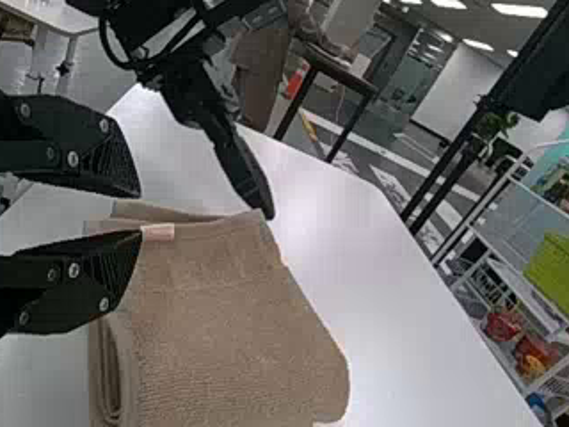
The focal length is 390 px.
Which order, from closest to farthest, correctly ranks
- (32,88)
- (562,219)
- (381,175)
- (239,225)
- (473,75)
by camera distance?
(239,225), (32,88), (562,219), (381,175), (473,75)

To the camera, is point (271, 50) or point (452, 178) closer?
point (271, 50)

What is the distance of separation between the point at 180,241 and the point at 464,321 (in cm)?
45.5

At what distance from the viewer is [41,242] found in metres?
0.311

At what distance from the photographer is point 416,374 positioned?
1.354ft

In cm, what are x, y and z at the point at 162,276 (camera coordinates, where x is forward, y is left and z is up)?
(29.8, 9.5, -4.9)

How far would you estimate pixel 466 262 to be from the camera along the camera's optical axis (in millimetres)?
2732

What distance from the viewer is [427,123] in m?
7.539

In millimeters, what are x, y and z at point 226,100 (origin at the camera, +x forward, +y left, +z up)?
(398, 60, 117)

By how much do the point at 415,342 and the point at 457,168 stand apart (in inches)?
85.47

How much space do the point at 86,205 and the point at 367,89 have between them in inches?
68.00

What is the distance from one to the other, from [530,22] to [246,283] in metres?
8.065

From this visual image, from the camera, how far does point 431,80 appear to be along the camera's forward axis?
7248mm

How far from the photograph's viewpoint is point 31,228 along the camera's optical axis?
0.317 metres

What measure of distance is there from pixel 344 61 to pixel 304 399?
1967 millimetres

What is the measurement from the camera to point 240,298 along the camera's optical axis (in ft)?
1.002

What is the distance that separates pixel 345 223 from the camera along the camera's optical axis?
0.665 metres

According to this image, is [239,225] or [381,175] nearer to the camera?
[239,225]

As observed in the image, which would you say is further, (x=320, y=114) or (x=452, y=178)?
(x=320, y=114)

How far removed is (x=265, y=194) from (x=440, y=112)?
7760mm

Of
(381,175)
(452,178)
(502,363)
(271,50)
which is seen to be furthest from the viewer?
(381,175)

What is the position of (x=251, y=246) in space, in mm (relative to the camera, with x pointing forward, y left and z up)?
(339, 29, -29)

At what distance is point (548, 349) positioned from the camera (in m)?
1.502
